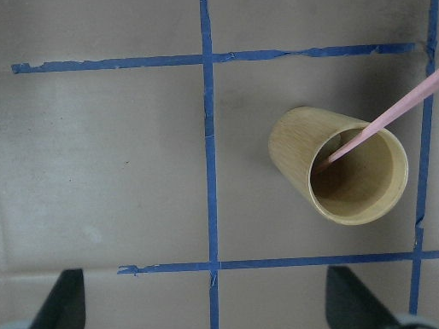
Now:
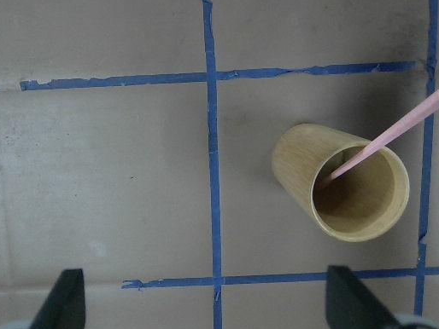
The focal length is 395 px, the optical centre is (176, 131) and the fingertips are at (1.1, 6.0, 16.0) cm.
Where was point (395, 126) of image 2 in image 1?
[394, 107]
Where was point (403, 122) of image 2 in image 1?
[403, 102]
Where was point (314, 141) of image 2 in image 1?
[312, 124]
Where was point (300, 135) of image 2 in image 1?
[297, 117]
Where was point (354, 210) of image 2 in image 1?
[352, 193]
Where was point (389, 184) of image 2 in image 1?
[387, 167]
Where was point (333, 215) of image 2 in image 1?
[331, 198]
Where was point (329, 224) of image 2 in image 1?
[326, 208]
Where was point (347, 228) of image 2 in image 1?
[345, 212]
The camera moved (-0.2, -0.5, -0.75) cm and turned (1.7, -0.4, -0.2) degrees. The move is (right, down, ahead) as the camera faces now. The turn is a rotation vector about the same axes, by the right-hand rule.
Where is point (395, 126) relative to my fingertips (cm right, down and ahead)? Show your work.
Match in image 1: (394, 107)
Lens distortion: small
With the camera's turn undone = (394, 107) rotated by (-1.7, 0.4, 0.2) degrees = (397, 119)
Disparity in y = 119 - 126 = -7 px, too small to triangulate
Depth ~ 26.9 cm
Right of the camera = (x - centre x) * depth / focal length = (395 - 176) * 26.9 / 395 = 14.9 cm
Down from the camera = (y - centre y) * depth / focal length = (126 - 131) * 26.9 / 395 = -0.3 cm
From the fingertips = (right, down, depth) - fingertips = (14.9, -0.3, 26.9) - (1.1, 6.0, 16.0) = (13.8, -6.3, 10.9) cm
Between the fingers? no
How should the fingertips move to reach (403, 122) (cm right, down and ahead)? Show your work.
Match in image 1: (403, 102)
Lens distortion: small
With the camera's turn undone = (403, 102) rotated by (-1.7, 0.4, 0.2) degrees = (406, 114)
Disparity in y = 114 - 122 = -8 px, too small to triangulate
Depth ~ 26.0 cm
Right of the camera = (x - centre x) * depth / focal length = (403 - 176) * 26.0 / 395 = 14.9 cm
Down from the camera = (y - centre y) * depth / focal length = (122 - 131) * 26.0 / 395 = -0.6 cm
From the fingertips = (right, down, depth) - fingertips = (14.9, -0.6, 26.0) - (1.1, 6.0, 16.0) = (13.8, -6.6, 10.0) cm
Between the fingers? no
